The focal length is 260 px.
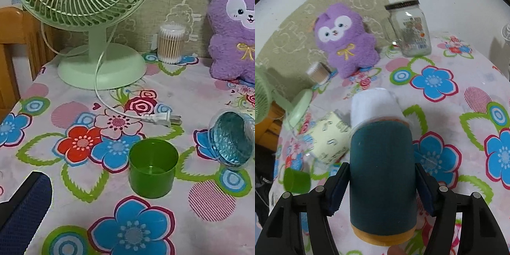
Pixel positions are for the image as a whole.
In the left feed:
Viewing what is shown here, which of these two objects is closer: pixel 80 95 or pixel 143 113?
pixel 143 113

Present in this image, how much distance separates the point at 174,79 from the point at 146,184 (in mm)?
273

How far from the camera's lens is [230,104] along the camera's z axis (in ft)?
1.378

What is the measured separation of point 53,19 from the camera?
1.161ft

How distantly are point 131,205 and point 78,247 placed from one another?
0.244ft

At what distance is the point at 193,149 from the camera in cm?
34.1

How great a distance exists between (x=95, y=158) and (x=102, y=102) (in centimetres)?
12.1

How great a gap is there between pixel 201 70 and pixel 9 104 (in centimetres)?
51.6

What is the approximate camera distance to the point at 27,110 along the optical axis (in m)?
0.401

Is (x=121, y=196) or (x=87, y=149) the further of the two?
(x=87, y=149)

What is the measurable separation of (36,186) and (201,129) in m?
0.307

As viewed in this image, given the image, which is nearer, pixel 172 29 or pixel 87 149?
pixel 87 149

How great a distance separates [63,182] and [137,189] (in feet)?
0.288

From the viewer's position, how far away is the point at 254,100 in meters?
0.434

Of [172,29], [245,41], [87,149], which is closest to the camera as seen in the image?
[87,149]

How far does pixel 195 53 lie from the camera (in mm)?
565

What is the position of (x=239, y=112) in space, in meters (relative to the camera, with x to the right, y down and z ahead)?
(0.130, -0.016, 0.288)

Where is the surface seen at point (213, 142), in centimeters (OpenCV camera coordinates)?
(11.4, 2.2, 33.6)

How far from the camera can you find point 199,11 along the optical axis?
505mm

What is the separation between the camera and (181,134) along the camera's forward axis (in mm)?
366

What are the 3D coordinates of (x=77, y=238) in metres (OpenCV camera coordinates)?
(-0.052, 0.111, 0.244)

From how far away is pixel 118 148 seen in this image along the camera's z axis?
344 millimetres

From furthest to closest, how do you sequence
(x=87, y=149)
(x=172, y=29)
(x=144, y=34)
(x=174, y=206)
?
(x=144, y=34)
(x=172, y=29)
(x=87, y=149)
(x=174, y=206)
